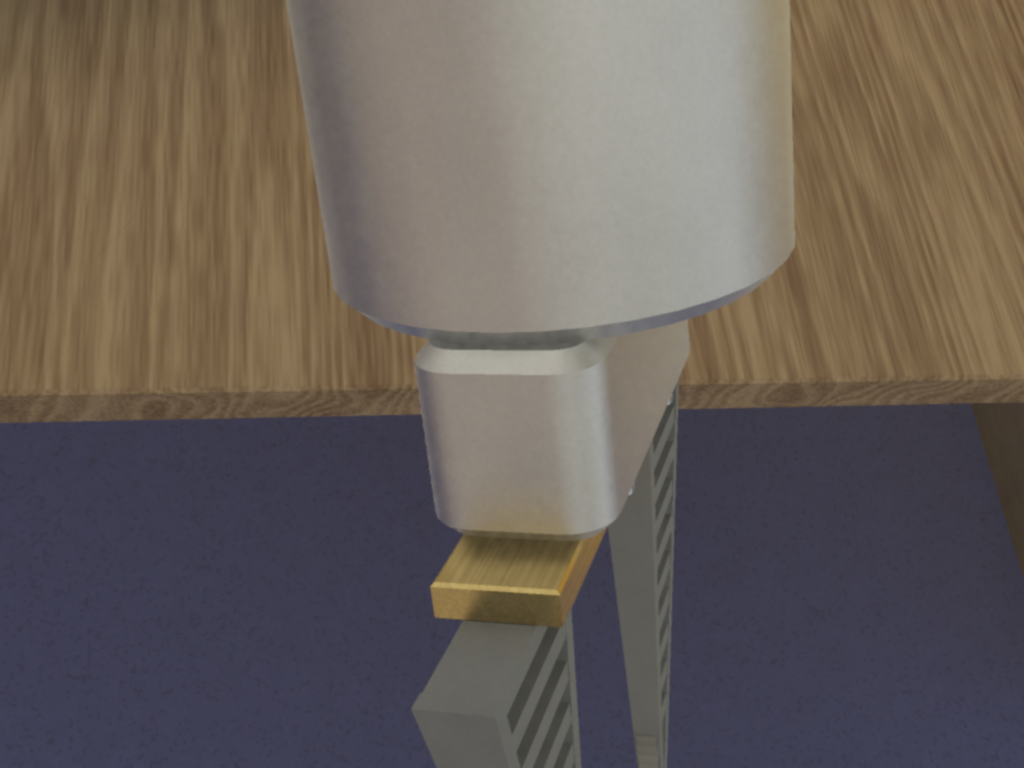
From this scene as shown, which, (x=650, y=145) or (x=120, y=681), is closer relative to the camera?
(x=650, y=145)

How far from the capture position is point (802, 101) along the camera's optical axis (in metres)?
0.713

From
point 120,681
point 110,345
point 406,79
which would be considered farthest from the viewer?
point 120,681

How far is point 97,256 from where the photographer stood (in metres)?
0.596

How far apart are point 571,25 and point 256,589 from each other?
46.30 inches

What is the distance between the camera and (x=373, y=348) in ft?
1.956

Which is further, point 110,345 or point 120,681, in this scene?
point 120,681

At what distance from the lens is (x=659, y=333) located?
0.213 m

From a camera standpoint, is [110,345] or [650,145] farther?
[110,345]

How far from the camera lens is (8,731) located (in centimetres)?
118.0

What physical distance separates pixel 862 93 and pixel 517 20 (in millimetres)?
609

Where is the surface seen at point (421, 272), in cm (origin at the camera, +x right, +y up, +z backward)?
(-1.2, 1.5, -17.7)

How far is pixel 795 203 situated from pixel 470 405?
530 mm

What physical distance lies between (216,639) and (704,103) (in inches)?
45.65

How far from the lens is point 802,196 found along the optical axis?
680 mm

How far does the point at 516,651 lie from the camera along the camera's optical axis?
0.568 ft

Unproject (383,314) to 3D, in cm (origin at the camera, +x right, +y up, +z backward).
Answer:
(-1.8, 1.0, -18.4)

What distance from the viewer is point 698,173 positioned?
0.561 ft

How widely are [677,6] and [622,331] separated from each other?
0.043 metres

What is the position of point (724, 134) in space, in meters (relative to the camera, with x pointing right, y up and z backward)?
(0.028, 0.033, -0.172)

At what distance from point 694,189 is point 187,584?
1.172 m

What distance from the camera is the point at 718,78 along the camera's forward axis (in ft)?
0.553

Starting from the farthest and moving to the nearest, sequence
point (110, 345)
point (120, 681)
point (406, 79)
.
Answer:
point (120, 681), point (110, 345), point (406, 79)
